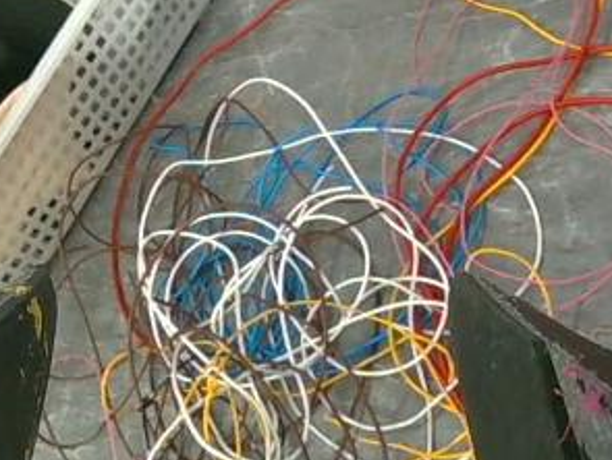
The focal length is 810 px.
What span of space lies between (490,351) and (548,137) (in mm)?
276

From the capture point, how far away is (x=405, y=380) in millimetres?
369

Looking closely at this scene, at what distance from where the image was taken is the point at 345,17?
47.8 cm

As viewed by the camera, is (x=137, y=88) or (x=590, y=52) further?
(x=137, y=88)

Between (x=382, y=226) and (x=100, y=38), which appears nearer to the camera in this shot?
(x=382, y=226)

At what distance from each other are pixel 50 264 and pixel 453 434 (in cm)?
28.6

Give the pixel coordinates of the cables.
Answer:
[308,303]

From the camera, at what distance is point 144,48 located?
0.497 metres

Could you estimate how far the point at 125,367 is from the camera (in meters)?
0.452

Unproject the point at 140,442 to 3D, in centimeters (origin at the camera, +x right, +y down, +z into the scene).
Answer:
(-8.7, 11.1, 42.7)

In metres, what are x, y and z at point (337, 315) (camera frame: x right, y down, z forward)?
(0.015, 0.041, 0.400)

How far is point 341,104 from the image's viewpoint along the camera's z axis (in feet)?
1.482

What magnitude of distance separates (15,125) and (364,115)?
0.186 m

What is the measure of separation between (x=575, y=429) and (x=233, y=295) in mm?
322

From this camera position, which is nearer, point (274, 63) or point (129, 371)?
point (129, 371)

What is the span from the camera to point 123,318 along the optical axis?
46.8 centimetres

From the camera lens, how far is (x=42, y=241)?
0.495 m

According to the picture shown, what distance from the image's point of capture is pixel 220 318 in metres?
0.406
